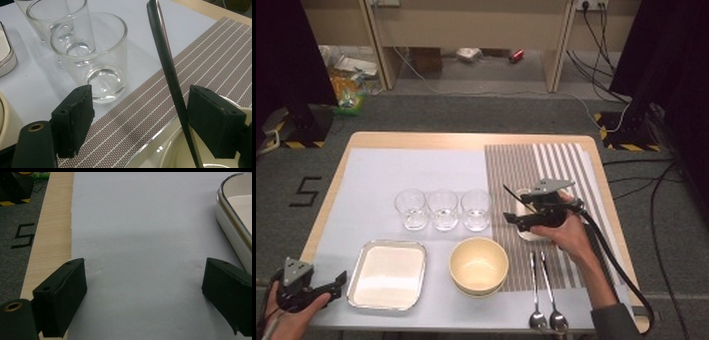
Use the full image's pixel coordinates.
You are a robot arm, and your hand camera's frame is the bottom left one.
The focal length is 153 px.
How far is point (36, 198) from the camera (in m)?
1.068
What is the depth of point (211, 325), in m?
0.091
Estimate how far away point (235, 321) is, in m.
0.065
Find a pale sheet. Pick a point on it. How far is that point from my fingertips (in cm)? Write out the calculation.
Where the fingertips would meet: at (146, 266), depth ~ 11.4 cm
Pale sheet: at (142, 235), depth ~ 12.8 cm
Ahead = object depth - fingertip depth = 12.8 - 11.4 = 1.4 cm
Right of the fingertips ~ -0.2 cm
Down from the fingertips ~ -2.5 cm
Distance = sqrt(ahead**2 + right**2 + down**2) = sqrt(1.4**2 + (-0.2)**2 + (-2.5)**2) = 2.9 cm
